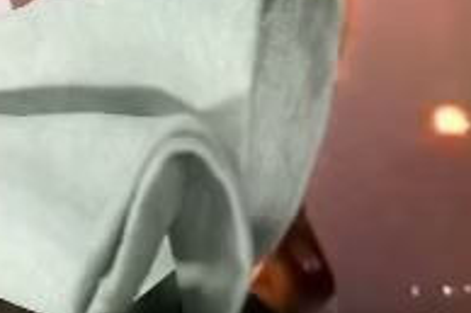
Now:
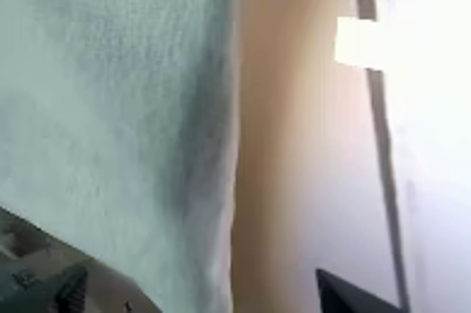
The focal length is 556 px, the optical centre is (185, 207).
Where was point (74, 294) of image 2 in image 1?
on the gripper
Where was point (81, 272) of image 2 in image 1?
on the gripper
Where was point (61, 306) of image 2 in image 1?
on the gripper
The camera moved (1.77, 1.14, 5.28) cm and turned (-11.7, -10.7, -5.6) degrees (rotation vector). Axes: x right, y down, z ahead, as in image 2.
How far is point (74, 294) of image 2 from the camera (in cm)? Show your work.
In image 1: it moves with the camera, so can't triangulate
Estimated depth ≈ 17.4 cm
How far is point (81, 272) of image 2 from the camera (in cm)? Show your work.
In image 1: it moves with the camera, so can't triangulate
Estimated depth ≈ 18.4 cm
